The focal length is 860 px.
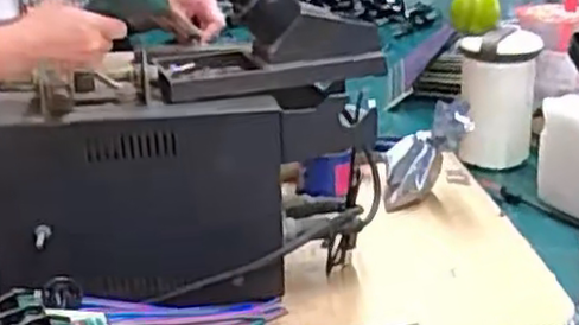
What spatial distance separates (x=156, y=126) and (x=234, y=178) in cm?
6.0

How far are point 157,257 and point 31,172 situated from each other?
0.308 ft

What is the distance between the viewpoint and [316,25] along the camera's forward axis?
588mm

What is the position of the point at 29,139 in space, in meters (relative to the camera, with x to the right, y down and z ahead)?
(-0.151, -0.013, 0.513)

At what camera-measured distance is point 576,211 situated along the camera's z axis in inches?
26.30

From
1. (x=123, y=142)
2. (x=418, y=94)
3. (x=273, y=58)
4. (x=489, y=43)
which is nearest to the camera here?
(x=123, y=142)

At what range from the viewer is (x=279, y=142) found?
21.29 inches

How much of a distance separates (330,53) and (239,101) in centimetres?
7.5

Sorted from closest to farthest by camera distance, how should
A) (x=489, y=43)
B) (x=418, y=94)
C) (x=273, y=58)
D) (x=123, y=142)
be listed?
(x=123, y=142) → (x=273, y=58) → (x=489, y=43) → (x=418, y=94)

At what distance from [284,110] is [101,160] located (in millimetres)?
115

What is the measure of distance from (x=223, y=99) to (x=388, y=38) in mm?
850

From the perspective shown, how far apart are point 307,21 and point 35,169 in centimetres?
20.0

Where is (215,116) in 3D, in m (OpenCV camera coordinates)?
(-0.045, -0.028, 0.531)

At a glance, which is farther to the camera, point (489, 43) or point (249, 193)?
point (489, 43)

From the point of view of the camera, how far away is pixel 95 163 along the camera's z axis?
0.532 metres

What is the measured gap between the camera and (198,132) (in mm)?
531

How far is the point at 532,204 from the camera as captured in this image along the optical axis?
72.5 centimetres

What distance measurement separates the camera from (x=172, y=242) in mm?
556

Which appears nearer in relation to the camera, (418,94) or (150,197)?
(150,197)

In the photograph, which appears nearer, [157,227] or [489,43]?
[157,227]

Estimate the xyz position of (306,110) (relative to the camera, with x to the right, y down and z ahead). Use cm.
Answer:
(1.1, -3.2, 54.0)

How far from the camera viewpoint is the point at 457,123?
71.3 cm

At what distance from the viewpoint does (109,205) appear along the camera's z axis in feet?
1.783
